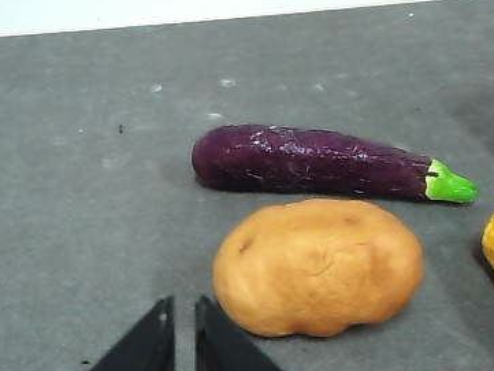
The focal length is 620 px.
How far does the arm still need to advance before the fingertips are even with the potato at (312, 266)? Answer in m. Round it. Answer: About 0.12 m.
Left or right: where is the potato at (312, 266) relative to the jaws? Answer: Should be right.
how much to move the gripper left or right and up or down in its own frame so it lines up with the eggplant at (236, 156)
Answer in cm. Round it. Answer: Shift 3 cm to the right and 4 cm down.
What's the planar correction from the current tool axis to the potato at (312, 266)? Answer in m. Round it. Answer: Aligning the claw with the potato at (312, 266) in the gripper's own frame takes 0.05 m to the right and 0.05 m down.
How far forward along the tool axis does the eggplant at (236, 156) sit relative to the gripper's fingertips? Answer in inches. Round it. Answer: Approx. 10 in.
